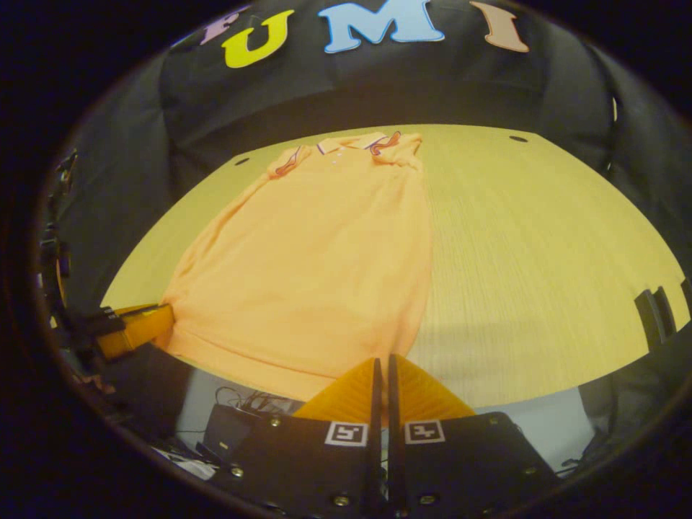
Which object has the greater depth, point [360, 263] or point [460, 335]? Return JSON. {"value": "point [360, 263]"}
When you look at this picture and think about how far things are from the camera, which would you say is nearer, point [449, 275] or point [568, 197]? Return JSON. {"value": "point [449, 275]"}
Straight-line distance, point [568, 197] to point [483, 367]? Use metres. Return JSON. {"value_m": 0.331}
